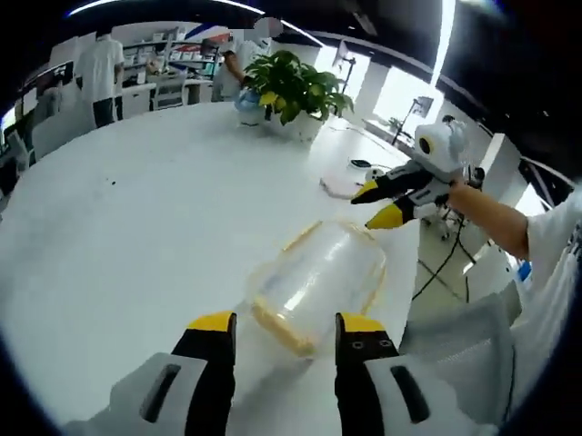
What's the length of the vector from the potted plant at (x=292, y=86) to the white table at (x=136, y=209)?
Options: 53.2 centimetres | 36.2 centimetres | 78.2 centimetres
53.2 centimetres
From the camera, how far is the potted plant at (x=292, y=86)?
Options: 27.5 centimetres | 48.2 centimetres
48.2 centimetres
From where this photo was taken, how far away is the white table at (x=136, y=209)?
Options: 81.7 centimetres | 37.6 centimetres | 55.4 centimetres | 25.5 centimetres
25.5 centimetres
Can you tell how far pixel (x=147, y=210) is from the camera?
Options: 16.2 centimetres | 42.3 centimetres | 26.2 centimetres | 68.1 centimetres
26.2 centimetres
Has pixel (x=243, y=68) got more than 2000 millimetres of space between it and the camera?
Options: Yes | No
No
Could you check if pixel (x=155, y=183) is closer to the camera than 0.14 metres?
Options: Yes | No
No
